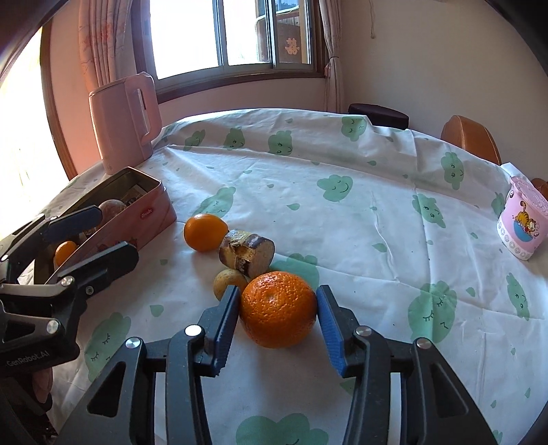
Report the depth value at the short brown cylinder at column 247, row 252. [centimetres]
14.4 centimetres
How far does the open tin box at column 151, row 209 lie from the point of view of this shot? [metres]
0.189 metres
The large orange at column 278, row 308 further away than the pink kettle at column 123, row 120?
no
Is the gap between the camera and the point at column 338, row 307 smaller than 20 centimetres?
yes
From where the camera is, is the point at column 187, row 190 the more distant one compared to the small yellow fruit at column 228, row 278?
yes
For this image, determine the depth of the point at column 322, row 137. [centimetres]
30.0 centimetres
